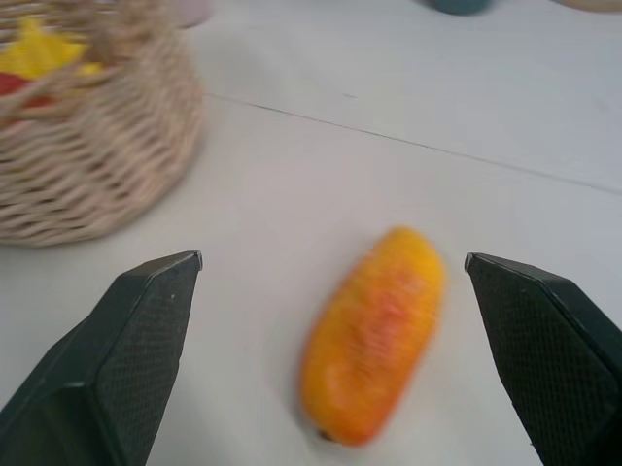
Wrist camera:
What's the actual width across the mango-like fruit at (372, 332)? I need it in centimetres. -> 5.1 centimetres
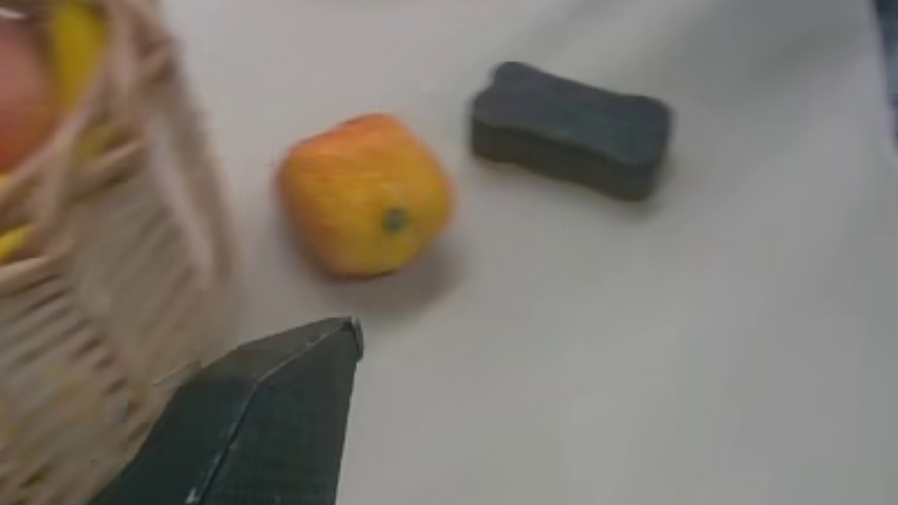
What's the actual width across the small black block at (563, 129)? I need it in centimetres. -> 3.5 centimetres
